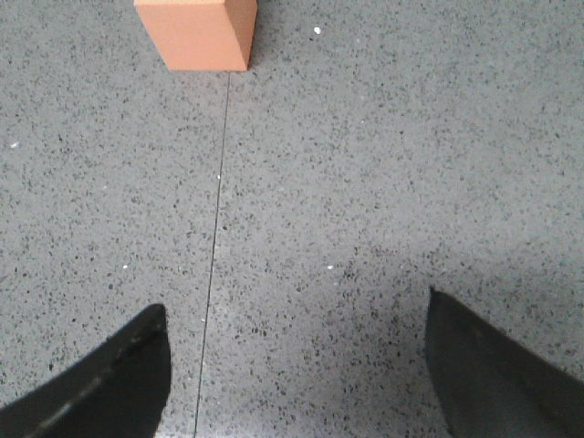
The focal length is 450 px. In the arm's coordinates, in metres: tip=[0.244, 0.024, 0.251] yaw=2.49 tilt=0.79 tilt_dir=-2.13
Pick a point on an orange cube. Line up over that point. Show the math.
Orange cube: pixel (193, 31)
Spot straight below the gripper: (325, 374)
Error right in the picture: about -0.076 m
Error up in the picture: about 0.215 m
Picture right, in the arm's axes = (cos(yaw), sin(yaw)) = (cos(2.49), sin(2.49)) = (-0.795, 0.606)
Picture up, in the arm's axes = (-sin(yaw), cos(yaw)) = (-0.606, -0.795)
Move = error right * picture right + error up * picture up = -0.076 * (-0.795, 0.606) + 0.215 * (-0.606, -0.795) = (-0.070, -0.217) m
Goal = tip + move = (0.244, 0.024) + (-0.070, -0.217) = (0.174, -0.193) m
Distance to move = sqrt((-0.070)^2 + (-0.217)^2) = 0.228 m
Lined up before moving (within 0.02 m)? 0.228 >= 0.02, so no
